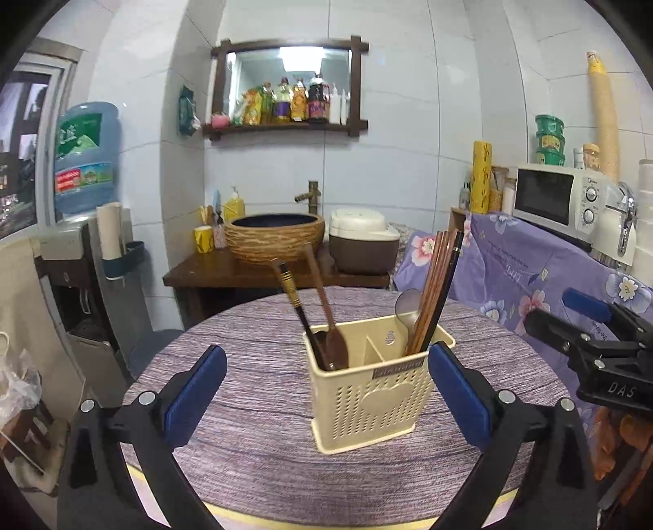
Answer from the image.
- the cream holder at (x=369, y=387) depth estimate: 21 centimetres.
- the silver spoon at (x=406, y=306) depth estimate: 26 centimetres.
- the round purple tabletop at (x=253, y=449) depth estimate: 24 centimetres.
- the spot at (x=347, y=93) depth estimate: 97 centimetres.
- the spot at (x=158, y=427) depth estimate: 5 centimetres.
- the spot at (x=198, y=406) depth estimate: 8 centimetres.
